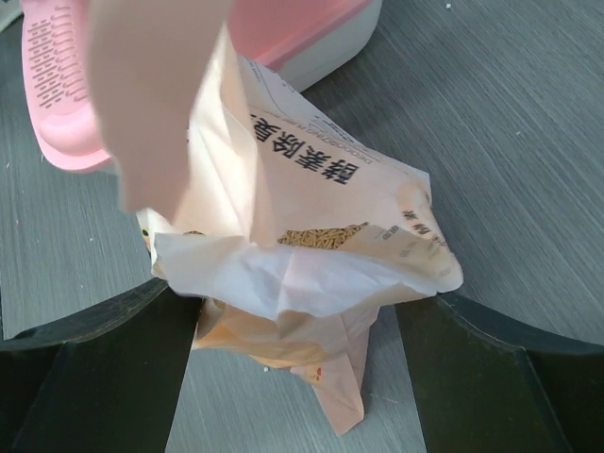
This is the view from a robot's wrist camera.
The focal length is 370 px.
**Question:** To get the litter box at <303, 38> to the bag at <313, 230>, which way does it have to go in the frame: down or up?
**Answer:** down

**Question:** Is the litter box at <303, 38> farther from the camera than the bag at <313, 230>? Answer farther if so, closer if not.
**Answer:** farther

